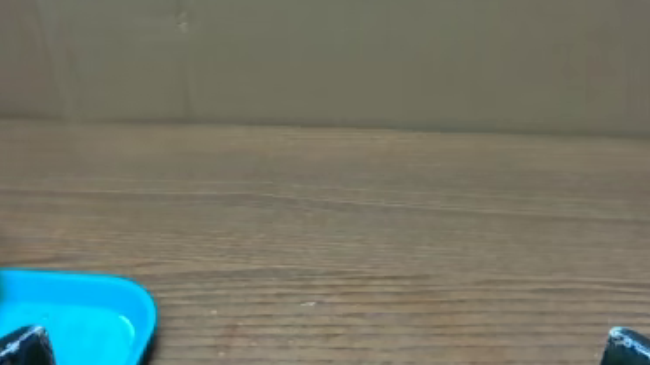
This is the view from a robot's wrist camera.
### How much more remote from the camera is the spot at (x=280, y=135) than the spot at (x=577, y=311) in centimeters? Just the number.
23.8

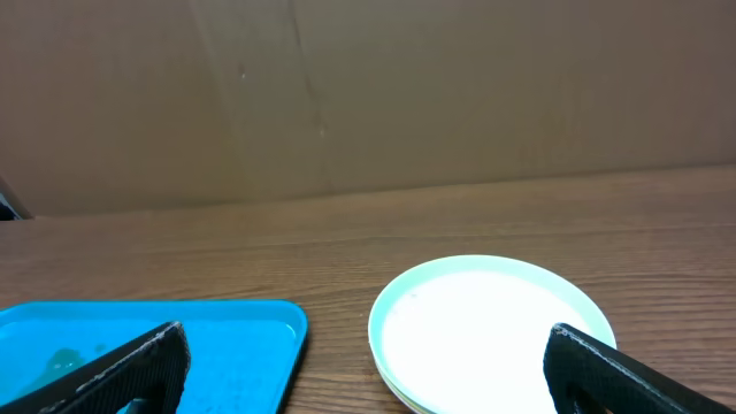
### How much more remote from the camera is the spot at (x=556, y=123) than the spot at (x=177, y=382) in centimeters? Just the number.
44.4

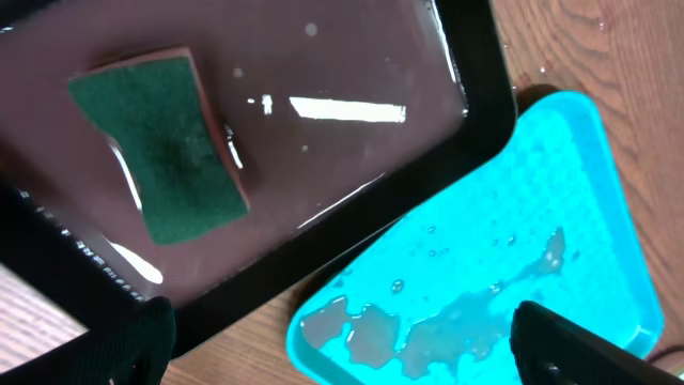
### How much more remote from the camera is the spot at (x=460, y=162) than the spot at (x=169, y=95) in centimeters? Just the number.
6.7

